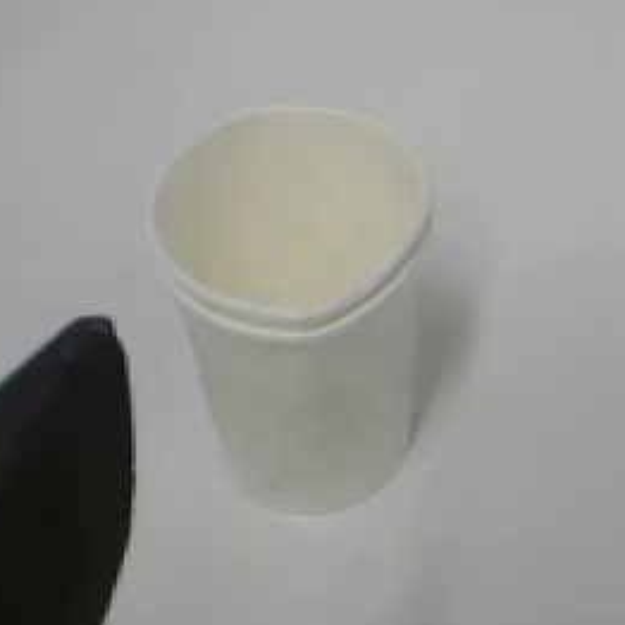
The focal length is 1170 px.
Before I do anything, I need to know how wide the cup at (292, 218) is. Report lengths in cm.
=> Around 6 cm, I'd say.
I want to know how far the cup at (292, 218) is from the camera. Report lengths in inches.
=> Close to 13 in.
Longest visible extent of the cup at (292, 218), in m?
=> It's 0.11 m long.
